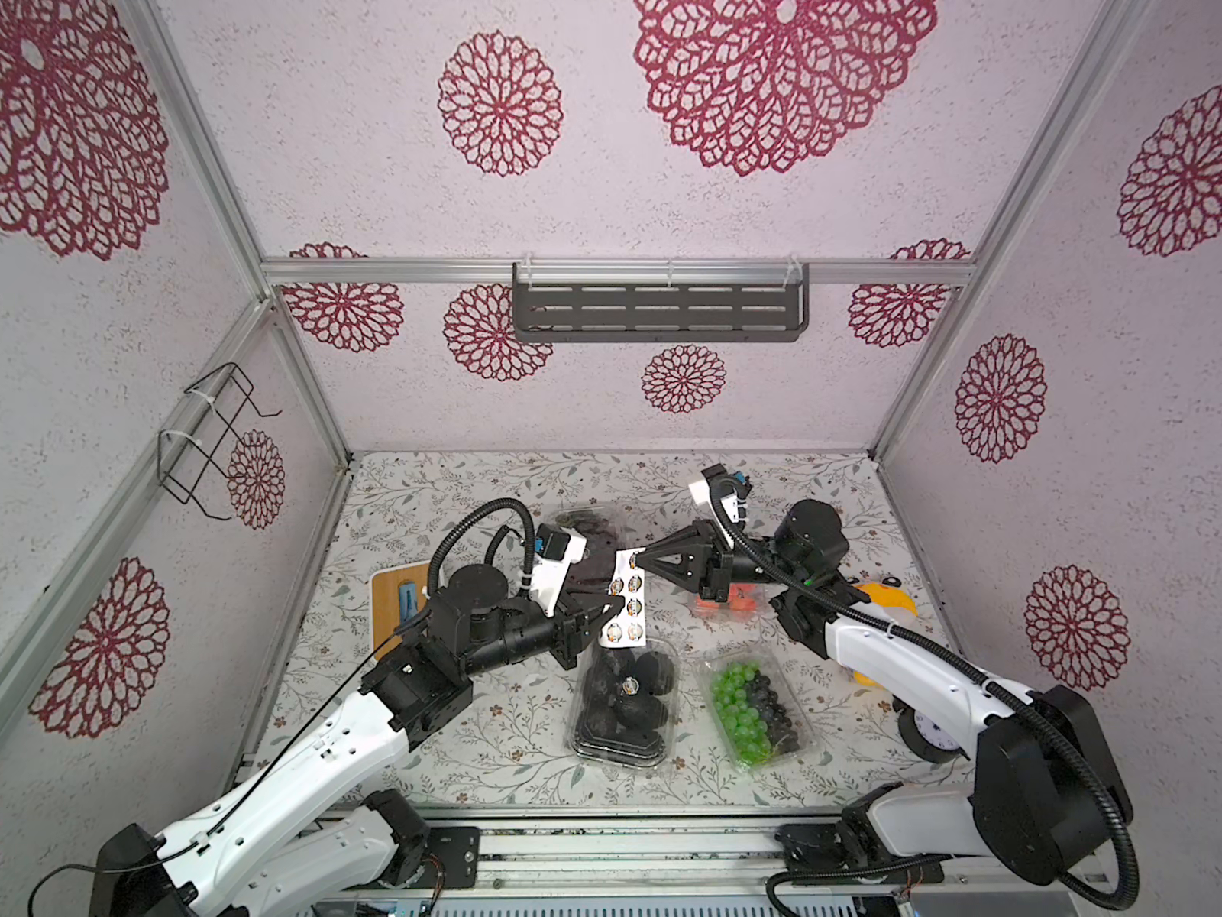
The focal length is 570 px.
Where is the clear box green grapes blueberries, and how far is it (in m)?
(760, 717), 0.832 m
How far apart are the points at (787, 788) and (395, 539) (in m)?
0.79
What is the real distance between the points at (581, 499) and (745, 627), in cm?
40.3
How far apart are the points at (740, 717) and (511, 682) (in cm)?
35.8
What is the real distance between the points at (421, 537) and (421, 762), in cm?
41.9
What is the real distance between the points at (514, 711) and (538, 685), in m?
0.06
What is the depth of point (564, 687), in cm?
91.2
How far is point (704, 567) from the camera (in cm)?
65.0
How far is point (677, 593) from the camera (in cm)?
102.2
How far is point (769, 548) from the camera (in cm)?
65.6
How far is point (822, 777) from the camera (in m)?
0.82
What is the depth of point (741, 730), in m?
0.81
